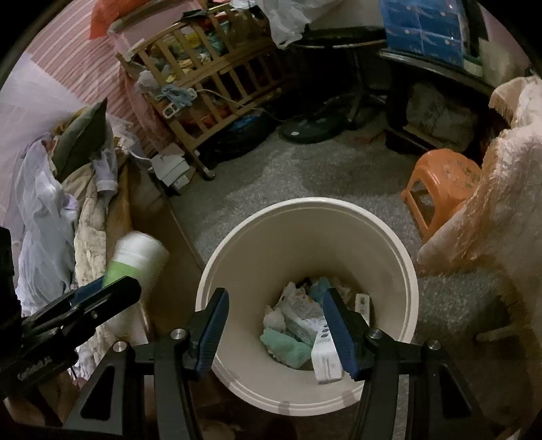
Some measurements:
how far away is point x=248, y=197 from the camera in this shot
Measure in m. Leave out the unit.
0.874
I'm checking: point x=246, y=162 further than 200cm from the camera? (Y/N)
N
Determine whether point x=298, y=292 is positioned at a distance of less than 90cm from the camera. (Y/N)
Y
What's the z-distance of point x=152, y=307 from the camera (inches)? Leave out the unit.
8.0
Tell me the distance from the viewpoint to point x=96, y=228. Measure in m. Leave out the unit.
0.307
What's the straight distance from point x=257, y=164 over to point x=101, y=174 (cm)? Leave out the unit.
73.5
